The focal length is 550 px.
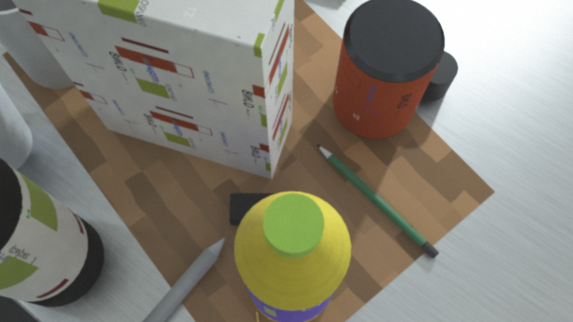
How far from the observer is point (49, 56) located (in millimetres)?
458

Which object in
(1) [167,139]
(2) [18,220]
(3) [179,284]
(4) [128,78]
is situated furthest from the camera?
(1) [167,139]

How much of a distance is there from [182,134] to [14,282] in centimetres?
16.4

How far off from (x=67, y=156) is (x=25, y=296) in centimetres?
14.6

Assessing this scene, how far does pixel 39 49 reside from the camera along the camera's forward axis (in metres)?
0.446

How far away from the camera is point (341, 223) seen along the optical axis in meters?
0.320

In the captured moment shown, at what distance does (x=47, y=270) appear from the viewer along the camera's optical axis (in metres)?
0.359

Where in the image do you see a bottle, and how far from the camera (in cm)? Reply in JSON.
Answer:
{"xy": [293, 268], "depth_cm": 28.6}

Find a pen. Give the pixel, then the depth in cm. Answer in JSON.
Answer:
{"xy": [380, 203], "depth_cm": 45.8}

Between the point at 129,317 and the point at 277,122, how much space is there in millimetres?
195

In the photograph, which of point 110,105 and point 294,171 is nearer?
point 110,105

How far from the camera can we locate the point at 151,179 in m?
0.473

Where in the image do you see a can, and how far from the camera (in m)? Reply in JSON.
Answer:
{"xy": [385, 65], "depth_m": 0.387}

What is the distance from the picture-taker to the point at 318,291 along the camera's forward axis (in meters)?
0.303

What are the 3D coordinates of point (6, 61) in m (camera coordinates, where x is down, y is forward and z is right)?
(-0.094, 0.516, -0.267)

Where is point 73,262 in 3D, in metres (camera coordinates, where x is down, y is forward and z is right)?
(0.073, 0.390, -0.153)

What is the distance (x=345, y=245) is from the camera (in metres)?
0.313

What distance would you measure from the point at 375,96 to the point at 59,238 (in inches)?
9.66

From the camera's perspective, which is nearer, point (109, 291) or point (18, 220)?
point (18, 220)

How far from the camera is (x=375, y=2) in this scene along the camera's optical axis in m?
0.407
